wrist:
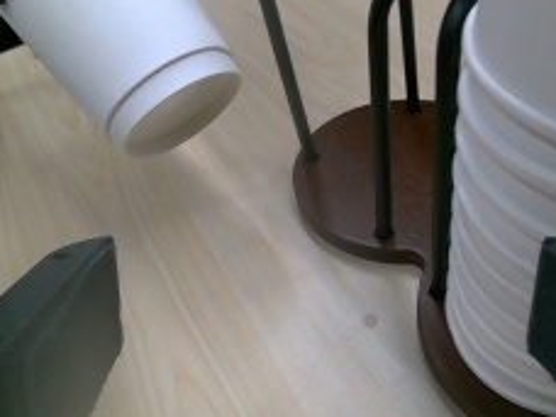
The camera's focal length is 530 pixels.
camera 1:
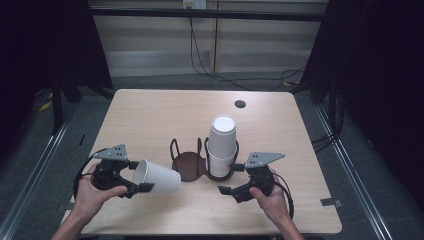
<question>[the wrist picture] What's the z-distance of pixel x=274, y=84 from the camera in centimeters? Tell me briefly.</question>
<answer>The camera is 35.4 cm from pixel x=274, y=84.</answer>
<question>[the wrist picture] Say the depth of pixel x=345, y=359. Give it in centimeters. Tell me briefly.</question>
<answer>The depth is 20.8 cm.</answer>
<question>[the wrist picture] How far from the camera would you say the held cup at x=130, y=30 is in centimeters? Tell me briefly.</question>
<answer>20.0 cm or so.</answer>
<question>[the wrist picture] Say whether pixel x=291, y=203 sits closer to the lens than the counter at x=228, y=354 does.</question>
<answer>nope</answer>
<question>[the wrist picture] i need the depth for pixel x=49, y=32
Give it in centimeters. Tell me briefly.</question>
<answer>Roughly 20.6 cm from the viewpoint.</answer>
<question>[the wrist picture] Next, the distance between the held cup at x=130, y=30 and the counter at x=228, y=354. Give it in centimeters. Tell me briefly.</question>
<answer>~13.4 cm</answer>
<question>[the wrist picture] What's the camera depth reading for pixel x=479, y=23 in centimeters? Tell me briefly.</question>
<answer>It's 11.7 cm away.</answer>
